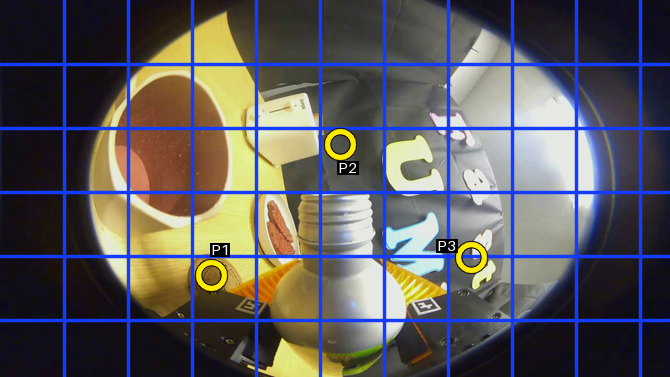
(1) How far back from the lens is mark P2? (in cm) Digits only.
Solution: 69.4
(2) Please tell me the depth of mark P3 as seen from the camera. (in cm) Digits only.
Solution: 70.0
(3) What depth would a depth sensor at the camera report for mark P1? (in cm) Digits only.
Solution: 16.2
